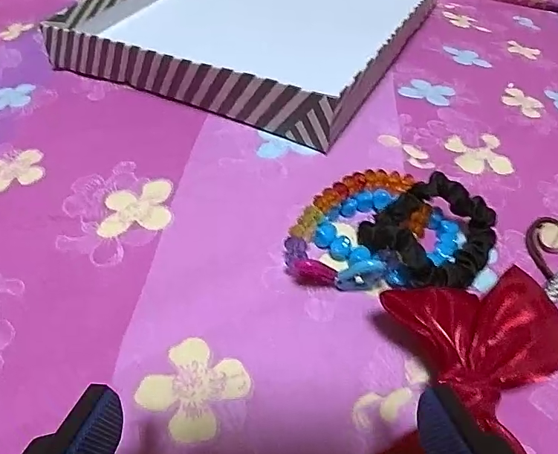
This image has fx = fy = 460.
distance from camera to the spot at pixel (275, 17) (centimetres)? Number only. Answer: 36.1
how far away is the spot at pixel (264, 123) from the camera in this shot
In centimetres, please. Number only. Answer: 25.2
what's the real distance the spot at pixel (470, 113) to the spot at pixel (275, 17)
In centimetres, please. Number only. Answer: 18.1
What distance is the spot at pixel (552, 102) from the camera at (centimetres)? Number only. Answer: 32.7
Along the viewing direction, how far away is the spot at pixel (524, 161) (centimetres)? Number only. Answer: 26.3
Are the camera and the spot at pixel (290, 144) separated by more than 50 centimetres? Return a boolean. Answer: False
